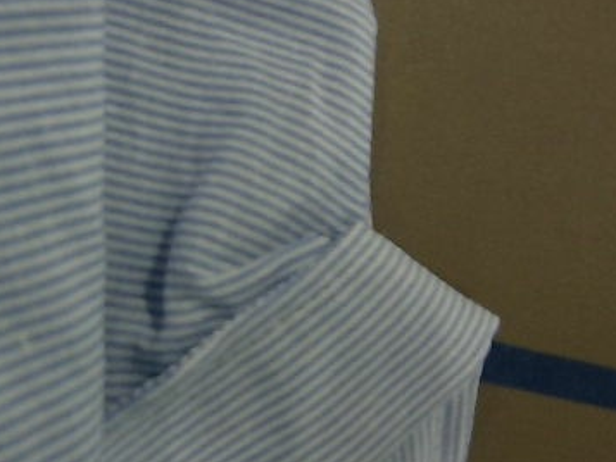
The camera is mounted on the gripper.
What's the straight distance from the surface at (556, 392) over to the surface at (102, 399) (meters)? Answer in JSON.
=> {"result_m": 0.115}
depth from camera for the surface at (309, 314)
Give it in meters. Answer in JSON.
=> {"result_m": 0.160}
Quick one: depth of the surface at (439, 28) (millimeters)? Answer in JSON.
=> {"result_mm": 186}
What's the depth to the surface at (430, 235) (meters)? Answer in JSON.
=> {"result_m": 0.187}
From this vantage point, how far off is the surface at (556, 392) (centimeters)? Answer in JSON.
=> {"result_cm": 20.5}
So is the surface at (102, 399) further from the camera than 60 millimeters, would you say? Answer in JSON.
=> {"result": true}
